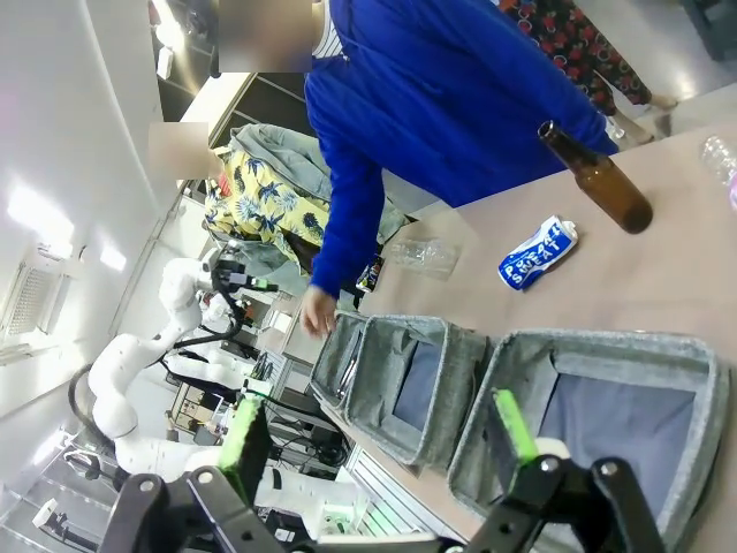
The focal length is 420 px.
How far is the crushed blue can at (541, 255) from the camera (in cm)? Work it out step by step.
Physical span: about 5.0 cm
Opposite edges: (527, 240), (550, 265)
Span in pixels = sqrt((550 - 527)^2 + (265 - 240)^2) = 34 px
Distance = focal length * physical span / span in pixels = 420 * 5.0 / 34 = 61.8 cm
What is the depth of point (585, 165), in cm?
41.2
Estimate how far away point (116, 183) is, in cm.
340.9
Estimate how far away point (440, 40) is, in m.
0.591
